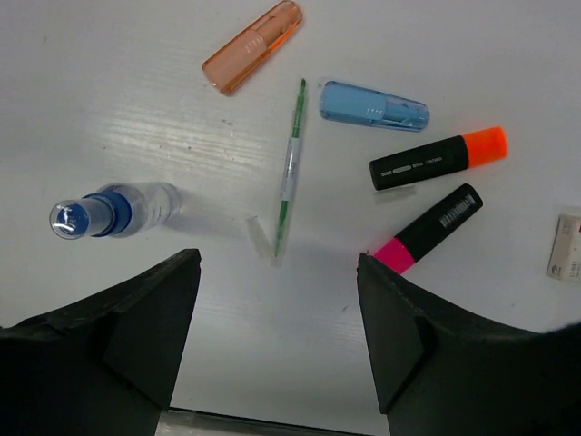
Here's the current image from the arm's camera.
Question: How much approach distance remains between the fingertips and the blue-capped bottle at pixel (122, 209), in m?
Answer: 0.036 meters from the fingertips.

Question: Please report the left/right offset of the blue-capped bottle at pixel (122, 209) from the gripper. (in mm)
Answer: For the blue-capped bottle at pixel (122, 209): 79 millimeters left.

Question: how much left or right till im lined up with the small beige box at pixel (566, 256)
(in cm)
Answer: Should be 22.8 centimeters right.

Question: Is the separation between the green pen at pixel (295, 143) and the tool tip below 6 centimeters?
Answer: no

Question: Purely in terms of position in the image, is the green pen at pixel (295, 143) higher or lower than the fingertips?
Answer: In the image, the green pen at pixel (295, 143) appears higher than the fingertips.

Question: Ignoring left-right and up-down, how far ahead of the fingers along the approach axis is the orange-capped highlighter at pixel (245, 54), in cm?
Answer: Something like 17.5 centimeters.

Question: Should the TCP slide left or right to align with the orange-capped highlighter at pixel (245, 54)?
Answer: Left, I think.

